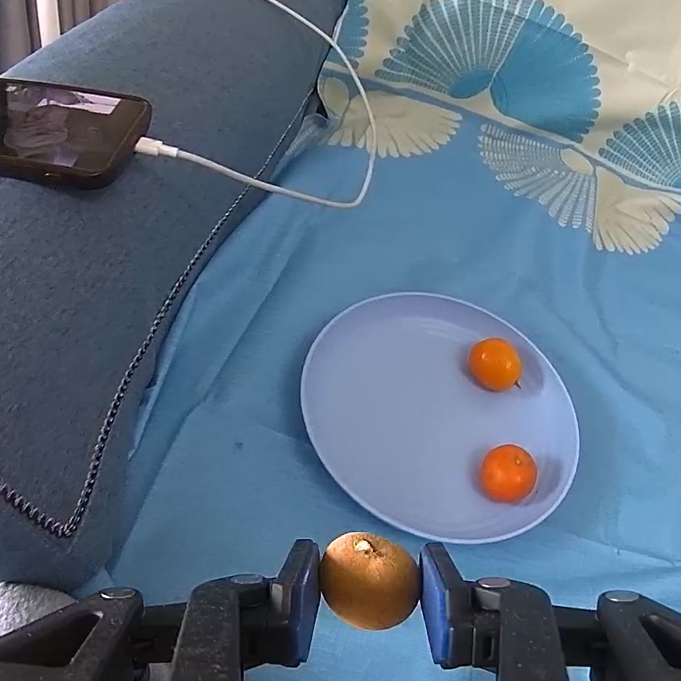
What would you say the width of the plate is?
=> Looks like 19.2 cm.
Length of the straight line joining the phone at (44,132) and the plate at (399,421)?
=> It's about 27.8 cm.
Please identify which of the yellow-green fruit at (369,578) and the phone is nearest the camera.
=> Going with the yellow-green fruit.
